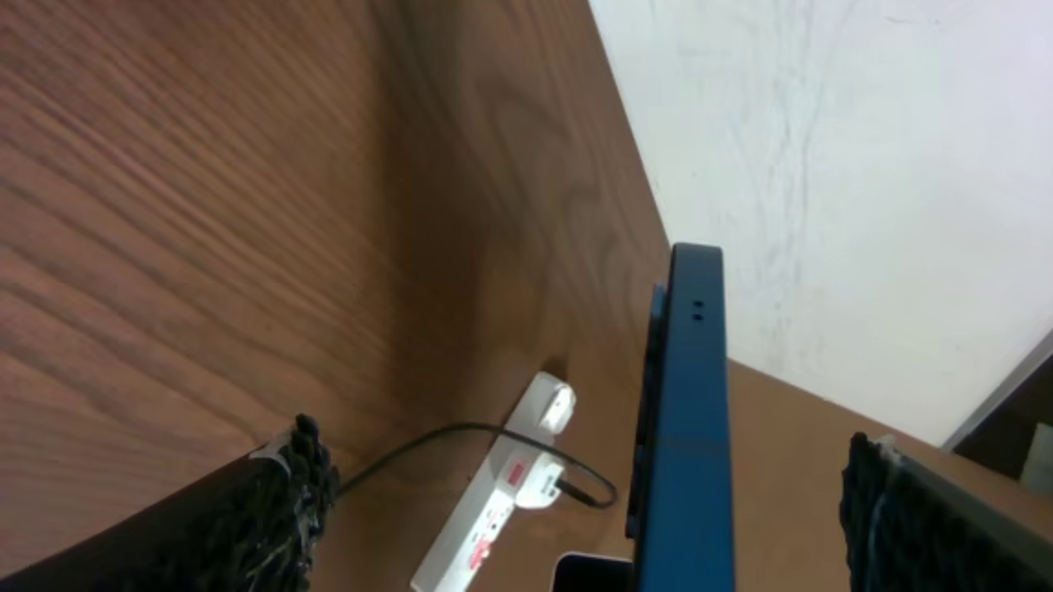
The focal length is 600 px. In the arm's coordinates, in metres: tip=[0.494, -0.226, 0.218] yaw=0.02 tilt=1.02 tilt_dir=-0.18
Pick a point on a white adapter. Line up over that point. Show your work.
White adapter: at (520, 471)
Spot straight below the gripper: (6, 147)
Gap right in the image ≈ 0.170 m
Gap up in the image ≈ -0.337 m
Image right, in the arm's axes = (cos(yaw), sin(yaw)) = (cos(0.02), sin(0.02)) = (1.000, 0.020)
Image up, in the arm's axes = (-sin(yaw), cos(yaw)) = (-0.020, 1.000)
Move = gap right × image right + gap up × image up = 0.170 × (1.000, 0.020) + (-0.337) × (-0.020, 1.000) = (0.177, -0.334) m
Target = tip + move = (0.494, -0.226) + (0.177, -0.334) = (0.671, -0.560) m
Length of the move = √(0.177² + (-0.334)²) = 0.378 m
Lined up to begin with (within 0.02 m)? 0.378 ≥ 0.02, so no
